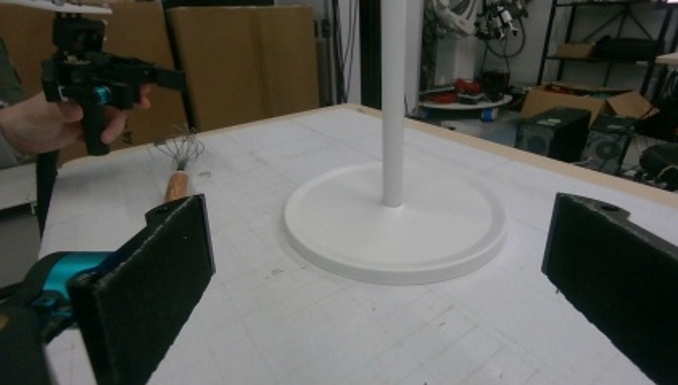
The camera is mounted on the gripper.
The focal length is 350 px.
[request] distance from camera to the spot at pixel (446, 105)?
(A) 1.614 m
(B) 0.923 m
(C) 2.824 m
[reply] C
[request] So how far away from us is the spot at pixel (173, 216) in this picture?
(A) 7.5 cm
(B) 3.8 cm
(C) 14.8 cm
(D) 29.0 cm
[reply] A
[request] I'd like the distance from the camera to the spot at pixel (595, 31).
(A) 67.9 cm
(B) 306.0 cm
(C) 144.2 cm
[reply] B
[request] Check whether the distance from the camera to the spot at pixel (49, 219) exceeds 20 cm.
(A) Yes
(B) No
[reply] A
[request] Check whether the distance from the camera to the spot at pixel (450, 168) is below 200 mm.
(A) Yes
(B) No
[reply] B
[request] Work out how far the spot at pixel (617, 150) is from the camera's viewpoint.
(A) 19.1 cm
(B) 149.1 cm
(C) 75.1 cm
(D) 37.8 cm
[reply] B
